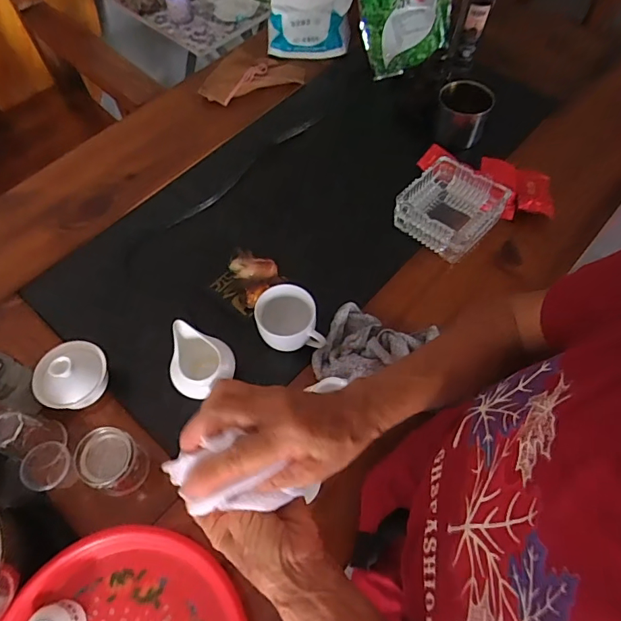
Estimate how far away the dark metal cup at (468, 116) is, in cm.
79.8
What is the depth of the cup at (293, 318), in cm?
60.4
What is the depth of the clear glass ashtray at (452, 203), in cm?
68.2
